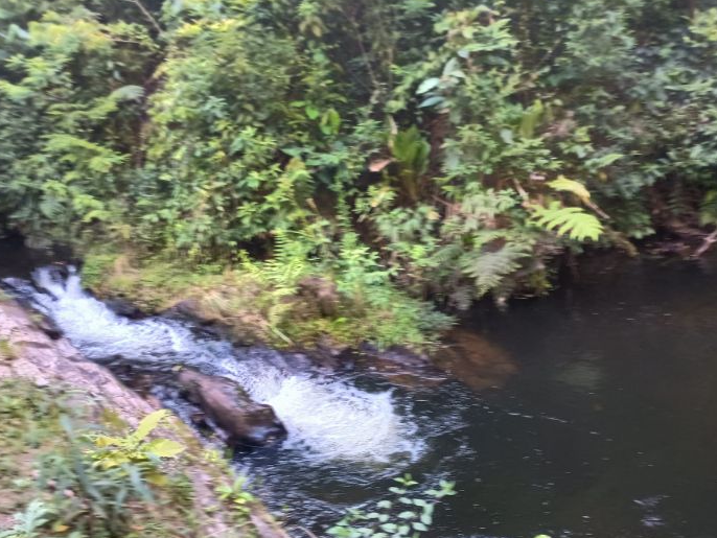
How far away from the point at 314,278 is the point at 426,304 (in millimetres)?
1558

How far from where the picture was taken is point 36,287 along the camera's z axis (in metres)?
8.98

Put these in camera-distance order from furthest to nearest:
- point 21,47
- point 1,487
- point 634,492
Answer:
point 21,47 > point 634,492 > point 1,487

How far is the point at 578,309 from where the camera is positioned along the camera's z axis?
8295 mm

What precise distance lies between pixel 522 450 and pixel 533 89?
5.70 metres

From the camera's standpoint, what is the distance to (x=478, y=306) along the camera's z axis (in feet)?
28.0

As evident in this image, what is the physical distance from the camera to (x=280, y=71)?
29.6ft

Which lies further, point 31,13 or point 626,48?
point 31,13

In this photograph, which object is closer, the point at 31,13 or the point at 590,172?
the point at 590,172

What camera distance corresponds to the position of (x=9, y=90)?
939cm

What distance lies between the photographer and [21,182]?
31.5 feet

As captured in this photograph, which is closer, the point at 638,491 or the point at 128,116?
the point at 638,491

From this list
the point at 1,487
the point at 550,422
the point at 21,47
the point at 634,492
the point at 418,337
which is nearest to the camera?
the point at 1,487

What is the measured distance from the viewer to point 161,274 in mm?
8946

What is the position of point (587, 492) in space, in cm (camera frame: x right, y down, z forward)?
(195, 190, 528)

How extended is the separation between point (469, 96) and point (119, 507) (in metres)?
7.10

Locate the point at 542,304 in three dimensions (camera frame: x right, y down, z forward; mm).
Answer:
(2527, 487, 8512)

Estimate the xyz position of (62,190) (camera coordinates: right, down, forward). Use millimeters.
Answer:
(-4496, -1190, 9394)

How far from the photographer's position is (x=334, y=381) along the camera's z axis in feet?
23.9

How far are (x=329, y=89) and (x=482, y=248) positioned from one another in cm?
354

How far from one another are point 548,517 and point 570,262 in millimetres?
4637

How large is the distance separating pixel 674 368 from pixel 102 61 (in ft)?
31.0

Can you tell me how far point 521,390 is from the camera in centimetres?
685
